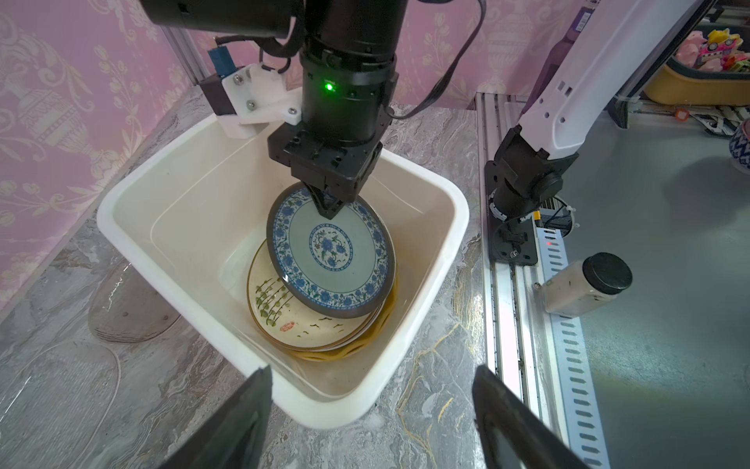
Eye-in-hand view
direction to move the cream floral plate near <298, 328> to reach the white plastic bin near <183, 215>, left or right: left
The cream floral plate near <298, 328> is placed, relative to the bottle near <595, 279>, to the left in this shot.
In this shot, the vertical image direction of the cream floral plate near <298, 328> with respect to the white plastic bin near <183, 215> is down.
